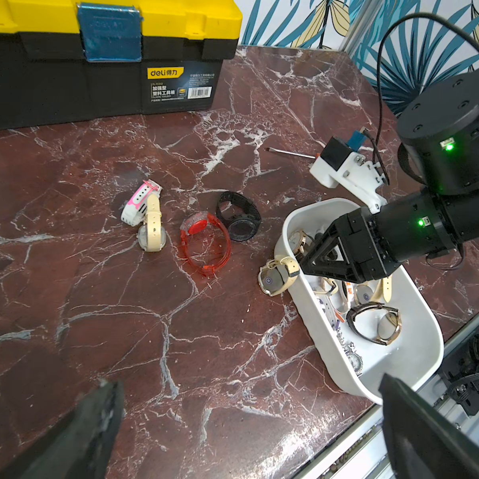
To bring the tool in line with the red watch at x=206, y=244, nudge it left.
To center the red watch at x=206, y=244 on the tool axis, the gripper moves 6 centimetres left and 9 centimetres down.
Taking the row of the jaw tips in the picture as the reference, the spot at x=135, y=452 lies below it.
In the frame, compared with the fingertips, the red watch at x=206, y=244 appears higher.
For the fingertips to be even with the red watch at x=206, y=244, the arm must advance 27 centimetres.
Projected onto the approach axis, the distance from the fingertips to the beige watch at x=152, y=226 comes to 21 centimetres.
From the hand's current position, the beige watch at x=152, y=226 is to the left.
